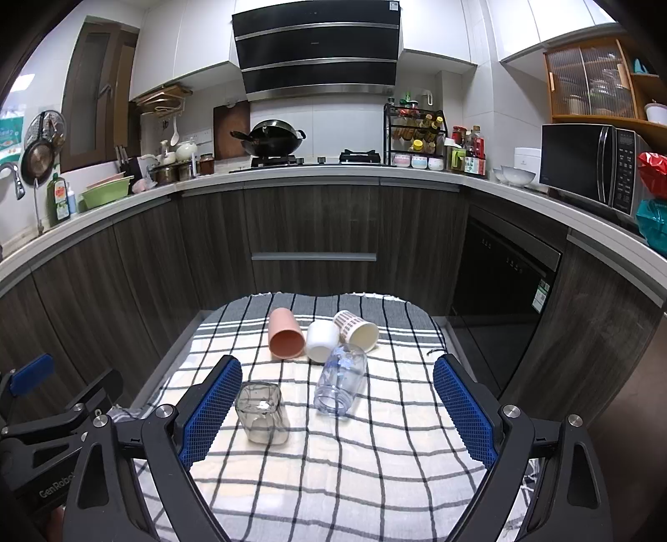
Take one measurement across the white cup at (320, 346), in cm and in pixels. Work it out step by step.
Real span ≈ 8.7 cm
Edge pixels: (319, 362), (324, 320)
Apparent span = √((324 − 319)² + (362 − 320)²) = 42 px
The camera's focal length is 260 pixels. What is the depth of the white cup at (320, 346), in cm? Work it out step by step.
Depth = focal length × real span ÷ apparent span = 260 × 8.7 ÷ 42 = 53.9 cm
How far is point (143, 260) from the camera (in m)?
0.866
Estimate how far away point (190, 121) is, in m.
1.310
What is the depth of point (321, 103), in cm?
131.2
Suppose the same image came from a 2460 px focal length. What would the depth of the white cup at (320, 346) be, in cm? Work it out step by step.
Depth = focal length × real span ÷ apparent span = 2460 × 8.7 ÷ 42 = 509.6 cm
